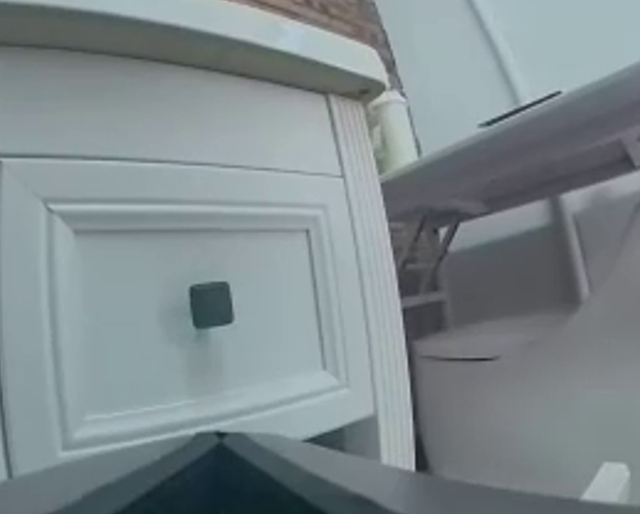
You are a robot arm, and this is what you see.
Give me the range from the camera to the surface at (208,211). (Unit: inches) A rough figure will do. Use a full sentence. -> Seen from the camera, the surface at (208,211) lies at a depth of 11 inches.
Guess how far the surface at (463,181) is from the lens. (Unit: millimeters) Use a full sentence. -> The surface at (463,181) appears at a camera distance of 711 millimeters.
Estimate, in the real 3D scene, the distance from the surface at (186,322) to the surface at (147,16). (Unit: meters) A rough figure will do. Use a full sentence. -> The surface at (186,322) and the surface at (147,16) are 0.23 meters apart.
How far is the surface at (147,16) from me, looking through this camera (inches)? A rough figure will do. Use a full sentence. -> The z-distance from the camera to the surface at (147,16) is 9 inches.
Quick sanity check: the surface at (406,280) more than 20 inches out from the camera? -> Yes.
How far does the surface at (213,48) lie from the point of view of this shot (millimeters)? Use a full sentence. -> The camera sees the surface at (213,48) at a depth of 274 millimeters.
